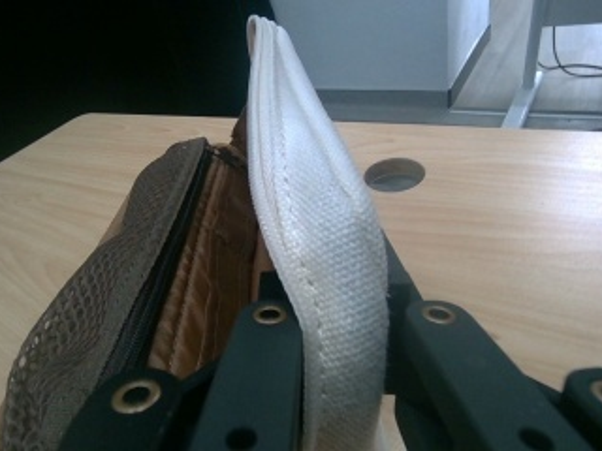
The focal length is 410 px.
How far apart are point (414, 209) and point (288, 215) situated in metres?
0.241

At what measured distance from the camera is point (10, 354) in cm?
27.7

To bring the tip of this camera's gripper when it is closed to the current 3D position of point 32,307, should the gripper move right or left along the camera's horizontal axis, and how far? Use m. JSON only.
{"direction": "left", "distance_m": 0.215}

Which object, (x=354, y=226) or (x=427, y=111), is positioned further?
(x=427, y=111)

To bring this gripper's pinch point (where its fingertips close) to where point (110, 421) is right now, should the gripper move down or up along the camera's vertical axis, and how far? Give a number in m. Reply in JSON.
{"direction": "down", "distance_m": 0.018}

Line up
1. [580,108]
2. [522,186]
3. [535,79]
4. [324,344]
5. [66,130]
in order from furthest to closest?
[535,79] > [580,108] > [66,130] > [522,186] > [324,344]

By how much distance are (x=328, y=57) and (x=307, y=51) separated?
0.337 ft

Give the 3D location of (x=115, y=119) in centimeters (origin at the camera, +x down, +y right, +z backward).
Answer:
(-16.0, -27.9, -60.9)

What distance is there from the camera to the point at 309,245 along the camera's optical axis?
7.6 centimetres

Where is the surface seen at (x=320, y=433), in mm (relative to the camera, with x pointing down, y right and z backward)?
(37, 4, -74)

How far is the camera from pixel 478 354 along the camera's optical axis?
0.062 meters

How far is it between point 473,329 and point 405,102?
1.859 meters

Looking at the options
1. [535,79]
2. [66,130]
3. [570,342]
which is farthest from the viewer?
[535,79]

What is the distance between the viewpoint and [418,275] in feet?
0.829

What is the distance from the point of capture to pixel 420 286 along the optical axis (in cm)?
24.6

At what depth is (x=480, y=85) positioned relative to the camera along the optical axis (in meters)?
1.778

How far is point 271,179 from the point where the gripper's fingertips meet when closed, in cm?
3.9

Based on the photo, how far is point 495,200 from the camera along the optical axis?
291mm

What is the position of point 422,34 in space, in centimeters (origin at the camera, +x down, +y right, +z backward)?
(-75.0, 47.6, -160.4)

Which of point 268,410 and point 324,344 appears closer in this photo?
point 268,410

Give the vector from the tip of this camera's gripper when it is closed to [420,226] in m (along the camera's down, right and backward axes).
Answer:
(-0.006, 0.076, -0.173)

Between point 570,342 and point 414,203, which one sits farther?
point 414,203

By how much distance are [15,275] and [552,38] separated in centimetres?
229.7

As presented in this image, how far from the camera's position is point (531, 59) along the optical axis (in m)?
1.542

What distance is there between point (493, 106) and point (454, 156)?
1479 millimetres

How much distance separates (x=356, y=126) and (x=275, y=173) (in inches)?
14.10

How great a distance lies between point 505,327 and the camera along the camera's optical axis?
0.700 feet
